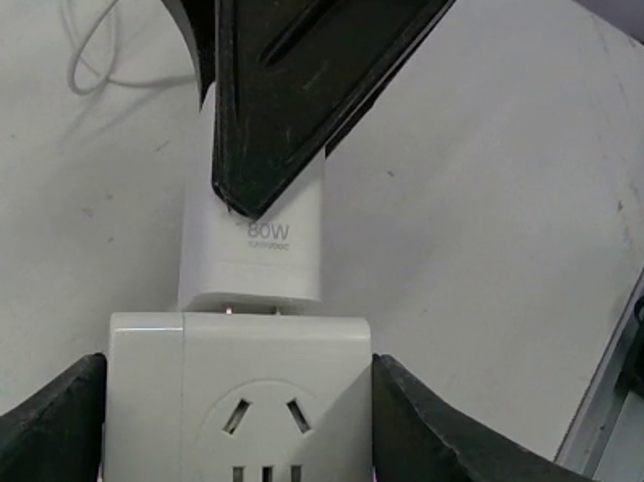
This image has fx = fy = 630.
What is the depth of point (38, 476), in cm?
10.0
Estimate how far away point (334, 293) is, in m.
0.34
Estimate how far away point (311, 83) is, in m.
0.14
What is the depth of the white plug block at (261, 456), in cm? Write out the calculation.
True span ≈ 5.6 cm
Endpoints: (104, 456), (371, 456)
Span in pixels = 371 − 104 = 267 px
Distance from the camera = focal length × true span ÷ span in pixels = 630 × 5.6 ÷ 267 = 13.2 cm
